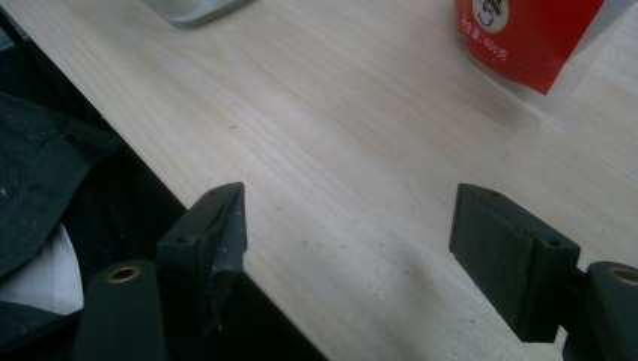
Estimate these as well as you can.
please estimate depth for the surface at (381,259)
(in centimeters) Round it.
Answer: approximately 12 cm
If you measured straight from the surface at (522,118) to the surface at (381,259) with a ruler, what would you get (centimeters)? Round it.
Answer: approximately 10 cm
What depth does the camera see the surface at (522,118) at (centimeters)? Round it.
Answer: approximately 15 cm
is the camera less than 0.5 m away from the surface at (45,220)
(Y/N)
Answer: Y
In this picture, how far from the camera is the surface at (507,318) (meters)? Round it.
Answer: approximately 0.07 m
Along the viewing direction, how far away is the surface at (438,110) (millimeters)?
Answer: approximately 158 mm
